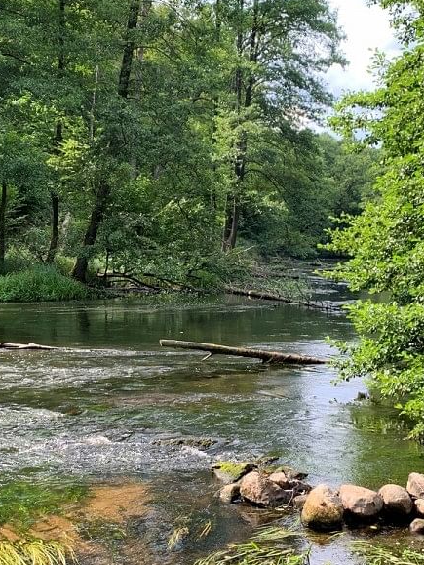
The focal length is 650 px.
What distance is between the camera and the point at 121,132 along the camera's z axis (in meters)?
25.2

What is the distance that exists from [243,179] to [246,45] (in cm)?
761

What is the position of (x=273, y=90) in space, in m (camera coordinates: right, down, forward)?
(3.42, -10.53, 37.09)

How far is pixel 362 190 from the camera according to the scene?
5729cm

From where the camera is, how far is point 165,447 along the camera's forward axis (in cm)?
784

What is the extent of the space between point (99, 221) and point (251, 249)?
14.0 m

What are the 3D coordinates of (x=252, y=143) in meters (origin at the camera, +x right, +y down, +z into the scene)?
(2.16, -7.17, 34.87)

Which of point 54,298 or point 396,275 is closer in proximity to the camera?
point 396,275

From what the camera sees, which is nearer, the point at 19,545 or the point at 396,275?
the point at 19,545

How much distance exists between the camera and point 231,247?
35448mm

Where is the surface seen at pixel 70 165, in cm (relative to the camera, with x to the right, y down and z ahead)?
(-547, -446, 2580)

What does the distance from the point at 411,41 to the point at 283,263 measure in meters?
30.2

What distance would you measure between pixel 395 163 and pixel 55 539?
6.94 m

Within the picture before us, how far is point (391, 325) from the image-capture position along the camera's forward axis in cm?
825

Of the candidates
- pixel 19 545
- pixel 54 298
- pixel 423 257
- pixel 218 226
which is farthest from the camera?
pixel 218 226

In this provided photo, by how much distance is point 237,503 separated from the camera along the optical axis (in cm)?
617

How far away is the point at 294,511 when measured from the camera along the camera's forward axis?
19.5ft

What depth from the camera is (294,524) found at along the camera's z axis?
5.68 metres

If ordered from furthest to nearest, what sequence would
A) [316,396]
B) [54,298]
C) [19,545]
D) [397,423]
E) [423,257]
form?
[54,298], [316,396], [397,423], [423,257], [19,545]

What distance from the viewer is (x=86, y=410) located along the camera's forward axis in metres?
9.45

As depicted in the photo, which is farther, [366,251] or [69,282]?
[69,282]

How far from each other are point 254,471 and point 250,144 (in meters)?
29.8

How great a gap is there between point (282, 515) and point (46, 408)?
4776mm
